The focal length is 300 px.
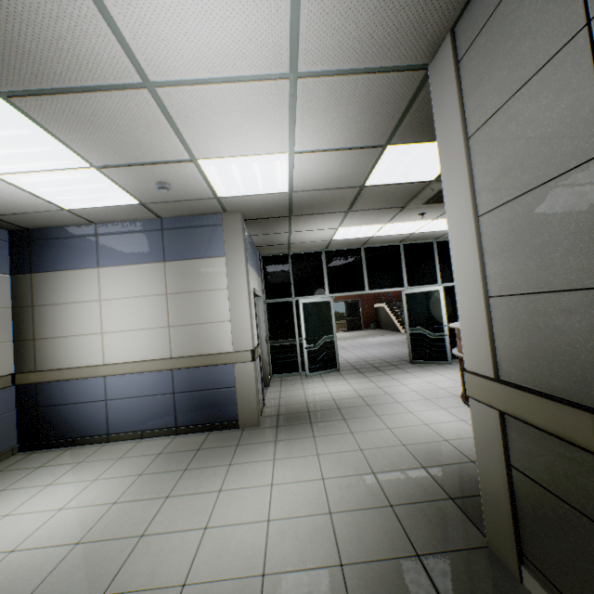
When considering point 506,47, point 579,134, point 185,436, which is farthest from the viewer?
point 185,436

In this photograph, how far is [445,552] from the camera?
1.92 metres

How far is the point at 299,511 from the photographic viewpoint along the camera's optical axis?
245 cm

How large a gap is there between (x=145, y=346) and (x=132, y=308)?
0.61m

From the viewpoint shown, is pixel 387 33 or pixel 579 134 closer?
pixel 579 134

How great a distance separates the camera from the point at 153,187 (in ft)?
11.6

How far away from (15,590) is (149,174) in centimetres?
352

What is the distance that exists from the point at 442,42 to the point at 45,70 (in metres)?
2.52

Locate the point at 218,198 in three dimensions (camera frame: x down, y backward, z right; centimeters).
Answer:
(-136, -408, -108)

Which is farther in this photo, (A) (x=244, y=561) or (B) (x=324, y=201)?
(B) (x=324, y=201)

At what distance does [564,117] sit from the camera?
3.98ft

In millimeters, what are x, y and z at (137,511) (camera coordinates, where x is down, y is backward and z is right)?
(1923, -2658, -1425)

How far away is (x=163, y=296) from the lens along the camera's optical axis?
14.9 ft

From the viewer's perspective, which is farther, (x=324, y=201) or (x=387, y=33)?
(x=324, y=201)

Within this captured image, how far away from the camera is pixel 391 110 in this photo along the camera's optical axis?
2.56 m

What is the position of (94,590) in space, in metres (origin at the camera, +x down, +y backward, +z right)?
(1.87, -1.89, -1.29)

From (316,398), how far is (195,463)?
8.61ft

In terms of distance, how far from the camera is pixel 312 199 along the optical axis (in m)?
4.40

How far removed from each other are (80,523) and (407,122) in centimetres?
461

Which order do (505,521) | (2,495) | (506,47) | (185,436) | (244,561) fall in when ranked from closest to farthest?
(506,47)
(505,521)
(244,561)
(2,495)
(185,436)

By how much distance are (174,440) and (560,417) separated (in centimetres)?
439

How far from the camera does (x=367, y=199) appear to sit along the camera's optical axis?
461 centimetres

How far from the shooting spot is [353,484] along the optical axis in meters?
2.76
